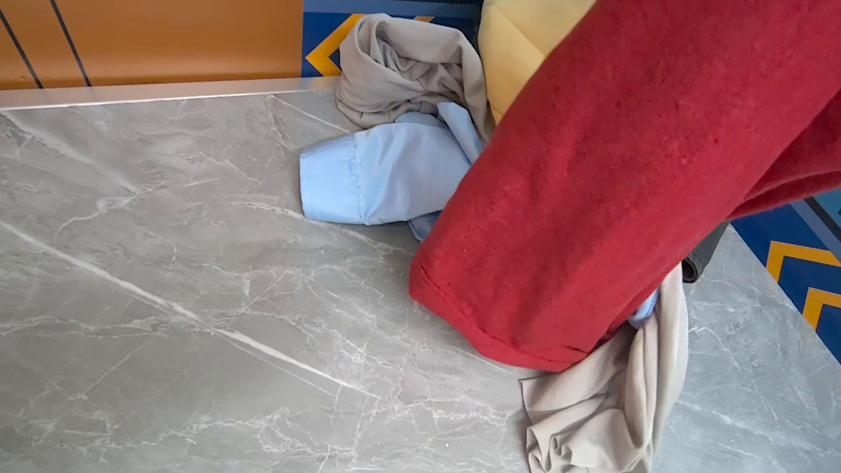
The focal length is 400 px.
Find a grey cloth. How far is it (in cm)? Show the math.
Position in the image: (408, 64)
Edges: (341, 66), (484, 82)
Apparent span = sqrt((484 - 341)^2 + (82 - 66)^2) = 144 px
True span ≈ 14.5 cm
Distance = focal length * true span / apparent span = 400 * 14.5 / 144 = 40.3 cm
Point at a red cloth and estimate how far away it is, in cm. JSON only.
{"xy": [755, 74], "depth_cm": 16.1}
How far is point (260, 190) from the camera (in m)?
0.37
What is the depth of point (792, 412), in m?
0.47
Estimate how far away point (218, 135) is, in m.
0.38
